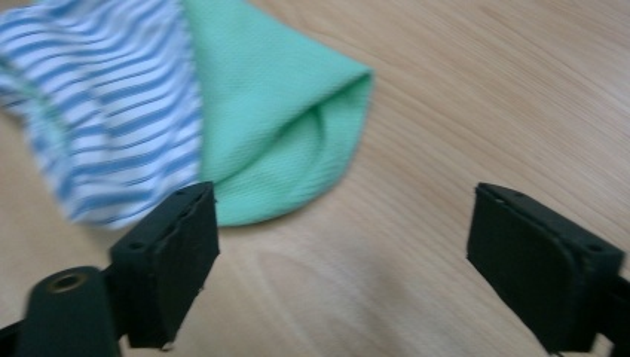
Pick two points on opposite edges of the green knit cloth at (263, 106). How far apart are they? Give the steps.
Real size ≈ 8.2 cm
Opposite edges: (203, 113), (367, 96)
Apparent size = √((367 − 203)² + (113 − 96)²) = 165 px
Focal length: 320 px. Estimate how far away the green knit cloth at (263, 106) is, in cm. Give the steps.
Depth = focal length × real size ÷ apparent size = 320 × 8.2 ÷ 165 = 15.9 cm
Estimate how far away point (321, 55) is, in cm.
16.6
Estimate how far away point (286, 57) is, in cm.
16.5
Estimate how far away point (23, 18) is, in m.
0.148
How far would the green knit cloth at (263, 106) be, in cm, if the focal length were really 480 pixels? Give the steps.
Depth = focal length × real size ÷ apparent size = 480 × 8.2 ÷ 165 = 23.9 cm
